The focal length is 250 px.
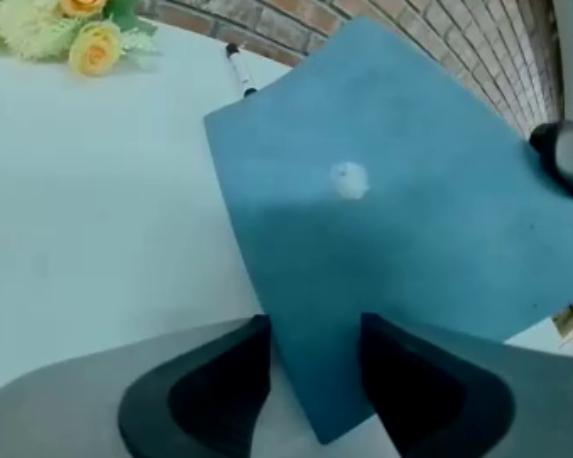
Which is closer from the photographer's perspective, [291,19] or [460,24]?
[291,19]

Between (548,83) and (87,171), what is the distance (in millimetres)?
1816

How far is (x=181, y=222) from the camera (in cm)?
13.3

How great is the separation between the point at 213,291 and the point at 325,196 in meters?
0.073

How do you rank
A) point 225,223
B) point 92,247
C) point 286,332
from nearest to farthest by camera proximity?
1. point 92,247
2. point 286,332
3. point 225,223

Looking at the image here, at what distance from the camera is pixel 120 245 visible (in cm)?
11.0

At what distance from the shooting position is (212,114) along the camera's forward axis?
0.626 feet

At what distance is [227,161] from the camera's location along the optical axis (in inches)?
6.55

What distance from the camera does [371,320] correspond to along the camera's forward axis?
0.099 m

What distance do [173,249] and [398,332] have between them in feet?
0.342

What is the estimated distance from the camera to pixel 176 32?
0.278m

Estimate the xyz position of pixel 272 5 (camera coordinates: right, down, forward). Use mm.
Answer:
(-39, -421, 380)

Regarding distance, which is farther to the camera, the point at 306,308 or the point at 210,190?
the point at 210,190

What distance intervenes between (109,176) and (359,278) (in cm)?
13.8

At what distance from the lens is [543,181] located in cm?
6.9

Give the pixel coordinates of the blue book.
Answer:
(394, 218)

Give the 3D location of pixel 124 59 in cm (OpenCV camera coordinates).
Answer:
(-14.1, -13.5, 17.1)

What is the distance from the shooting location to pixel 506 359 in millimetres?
49
